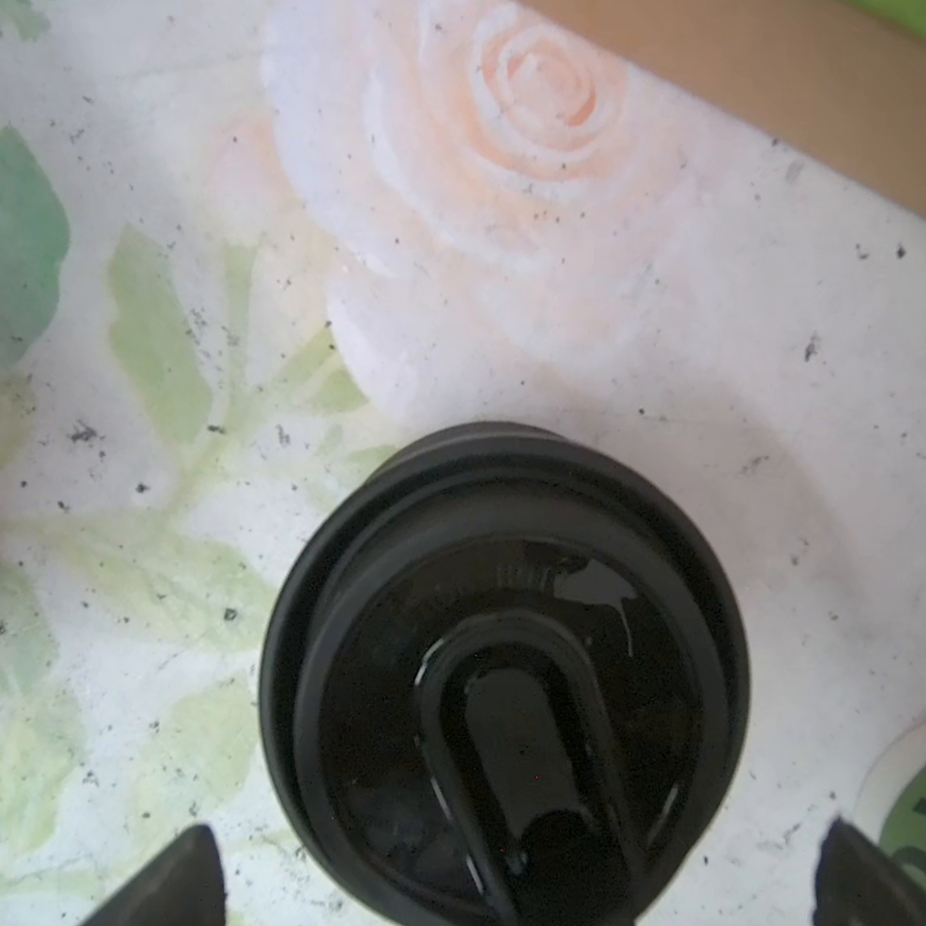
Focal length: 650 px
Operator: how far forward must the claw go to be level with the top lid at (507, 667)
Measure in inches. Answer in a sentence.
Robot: Along the gripper's pointing direction, the top lid at (507, 667) lies ahead of the fingertips by 0.8 inches.
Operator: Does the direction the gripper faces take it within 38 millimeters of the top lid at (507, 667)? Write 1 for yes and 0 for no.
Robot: 1
